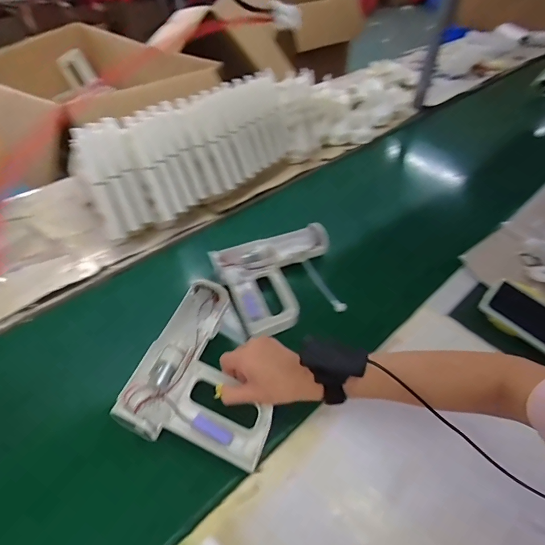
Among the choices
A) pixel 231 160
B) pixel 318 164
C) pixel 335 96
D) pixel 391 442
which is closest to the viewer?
pixel 391 442

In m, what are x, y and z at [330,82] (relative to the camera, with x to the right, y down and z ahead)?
(0.162, -0.532, 1.083)

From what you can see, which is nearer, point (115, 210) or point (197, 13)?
point (115, 210)

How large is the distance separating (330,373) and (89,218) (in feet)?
1.989

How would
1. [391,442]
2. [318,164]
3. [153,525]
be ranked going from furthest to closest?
[318,164], [153,525], [391,442]

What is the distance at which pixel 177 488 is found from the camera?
68.7 cm

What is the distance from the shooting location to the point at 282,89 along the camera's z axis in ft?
3.215

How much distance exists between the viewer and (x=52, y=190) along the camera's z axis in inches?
34.06

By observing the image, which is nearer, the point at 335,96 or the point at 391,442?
the point at 391,442

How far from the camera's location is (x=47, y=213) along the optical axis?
80.4 centimetres

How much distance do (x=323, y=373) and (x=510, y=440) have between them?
0.678 feet

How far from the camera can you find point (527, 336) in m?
0.563

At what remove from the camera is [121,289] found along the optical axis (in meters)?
0.752

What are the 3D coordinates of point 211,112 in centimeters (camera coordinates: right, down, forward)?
(-12.7, -33.2, 80.3)

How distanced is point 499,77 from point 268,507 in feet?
4.112

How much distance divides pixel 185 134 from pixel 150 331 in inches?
15.68

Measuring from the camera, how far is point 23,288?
2.053ft

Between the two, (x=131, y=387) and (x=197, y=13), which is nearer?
(x=131, y=387)

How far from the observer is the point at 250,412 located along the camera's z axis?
46.3cm

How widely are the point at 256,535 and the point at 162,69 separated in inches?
54.22

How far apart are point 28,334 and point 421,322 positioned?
2.119 feet

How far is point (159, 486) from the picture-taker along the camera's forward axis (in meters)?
0.678

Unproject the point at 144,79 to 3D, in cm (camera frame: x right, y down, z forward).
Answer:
(-47.0, -70.7, 141.6)
